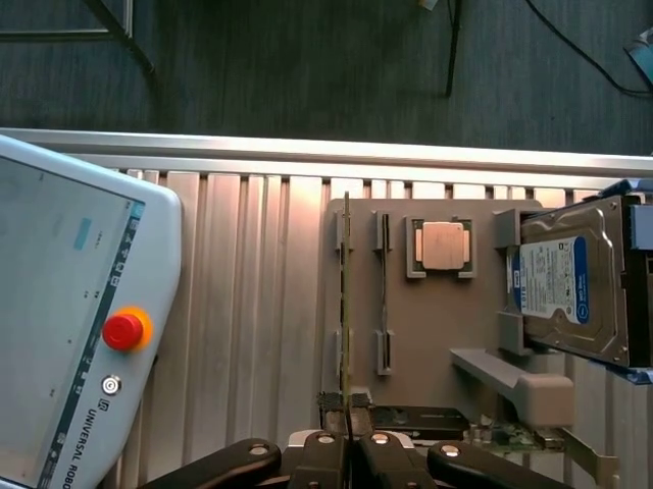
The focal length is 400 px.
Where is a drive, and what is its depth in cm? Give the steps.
Position in the image: (565, 281)
Edge pixels: (580, 203), (580, 355)
Span in the image = 355 - 203 = 152 px
True span: about 10.2 cm
Distance = focal length * true span / span in the image = 400 * 10.2 / 152 = 26.8 cm
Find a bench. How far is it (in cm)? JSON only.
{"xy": [234, 306], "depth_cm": 38.2}
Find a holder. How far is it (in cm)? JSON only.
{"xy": [439, 336], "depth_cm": 37.3}
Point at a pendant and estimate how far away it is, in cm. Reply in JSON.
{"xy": [62, 306], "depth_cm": 34.8}
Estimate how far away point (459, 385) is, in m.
0.370
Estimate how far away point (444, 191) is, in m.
0.392
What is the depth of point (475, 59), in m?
1.285
